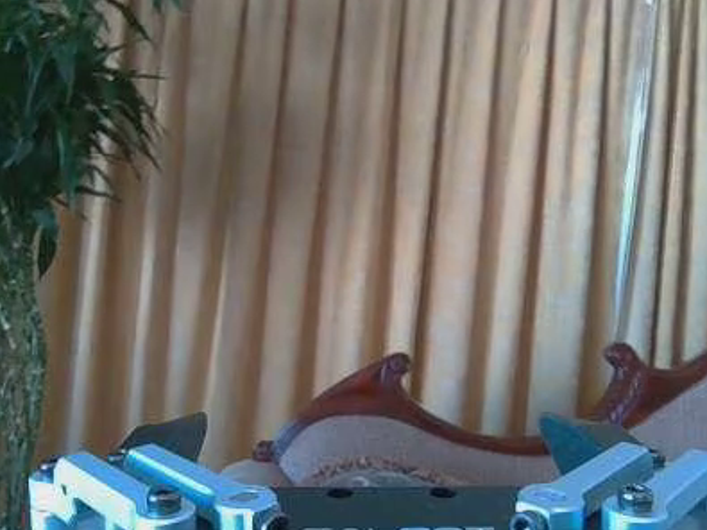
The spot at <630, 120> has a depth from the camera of 230.7 cm.
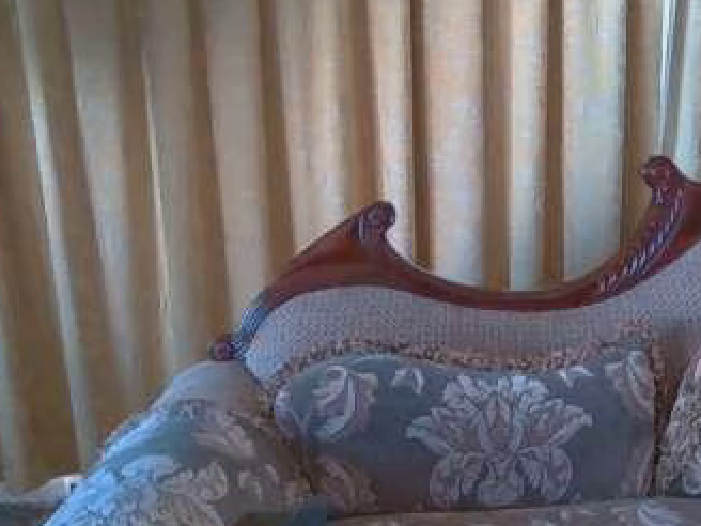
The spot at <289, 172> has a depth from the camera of 223.9 cm.
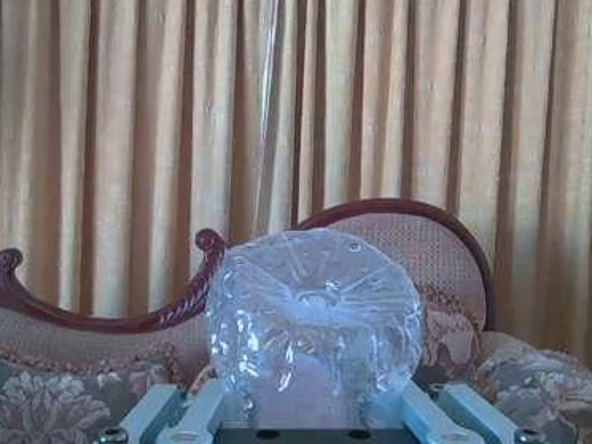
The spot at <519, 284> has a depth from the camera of 236.0 cm.
